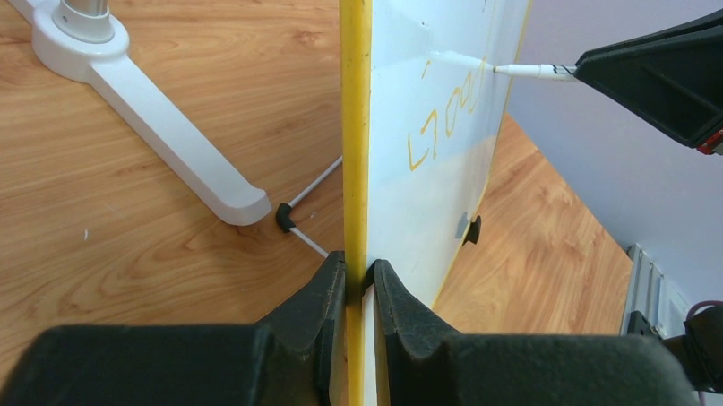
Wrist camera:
To close up the packing gap between the gripper and the white marker at (559, 73), which direction should the white marker at (559, 73) be pushed, as seen from the camera, left or right?
left
Which thirds line would the white marker at (559, 73) have to cross the centre of the frame to reach: left or right?
left
